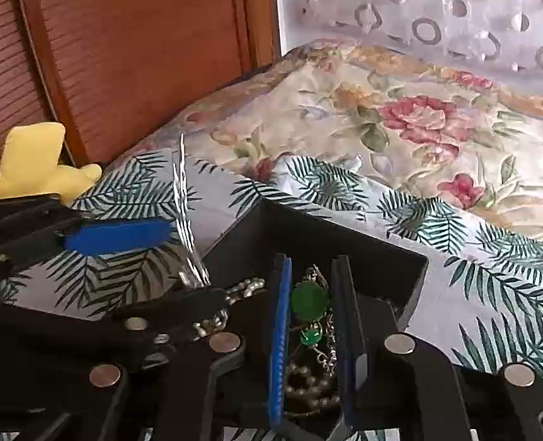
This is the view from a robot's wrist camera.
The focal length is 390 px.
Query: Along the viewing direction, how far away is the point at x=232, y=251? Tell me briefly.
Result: 27.1 cm or so.
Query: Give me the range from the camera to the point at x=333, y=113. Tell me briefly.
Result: About 101.4 cm.
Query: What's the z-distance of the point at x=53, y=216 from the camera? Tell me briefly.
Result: Maybe 18.3 cm.
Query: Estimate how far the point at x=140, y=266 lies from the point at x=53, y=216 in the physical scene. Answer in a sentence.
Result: The distance is about 14.9 cm.
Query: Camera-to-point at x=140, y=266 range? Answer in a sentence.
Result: It's roughly 32.7 cm from the lens.
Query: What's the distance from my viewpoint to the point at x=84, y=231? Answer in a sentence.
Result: The point at x=84, y=231 sits about 18.4 cm away.
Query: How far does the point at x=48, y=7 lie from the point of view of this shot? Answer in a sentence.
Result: I'd estimate 67.1 cm.
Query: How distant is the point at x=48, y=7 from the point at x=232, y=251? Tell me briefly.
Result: Straight line: 79.1 cm.
